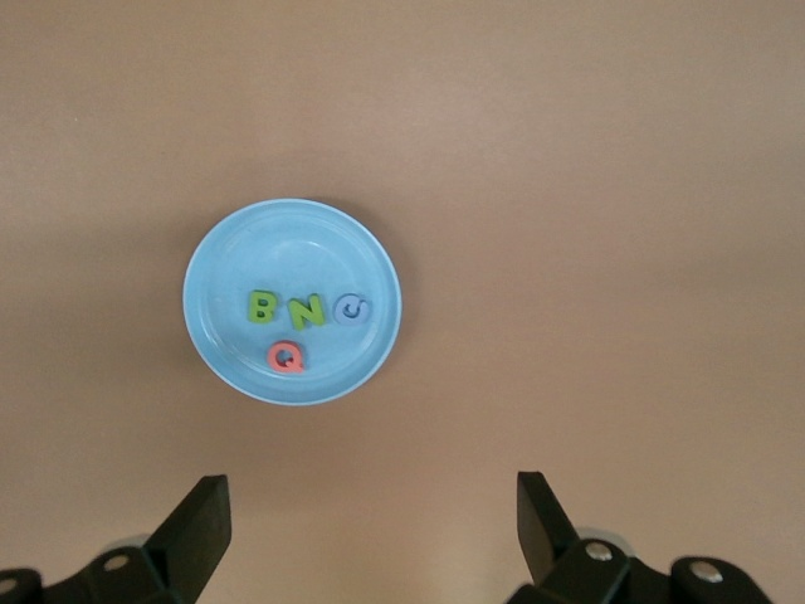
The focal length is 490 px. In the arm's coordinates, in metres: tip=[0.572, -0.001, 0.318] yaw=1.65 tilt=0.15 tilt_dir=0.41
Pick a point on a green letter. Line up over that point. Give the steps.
Green letter: pixel (315, 313)
Where the gripper would land: (373, 281)
Offset right in the image ≈ -0.056 m
Offset up in the image ≈ -0.029 m
Image right, in the arm's axes = (cos(yaw), sin(yaw)) = (cos(1.65), sin(1.65)) = (-0.079, 0.997)
Image up, in the arm's axes = (-sin(yaw), cos(yaw)) = (-0.997, -0.079)
Move = offset right × image right + offset up × image up = -0.056 × (-0.079, 0.997) + (-0.029) × (-0.997, -0.079) = (0.033, -0.054) m
Target = tip + move = (0.572, -0.001) + (0.033, -0.054) = (0.605, -0.055) m
Distance to move = √(0.033² + (-0.054)²) = 0.063 m
Lined up to begin with (within 0.02 m)? 0.063 ≥ 0.02, so no
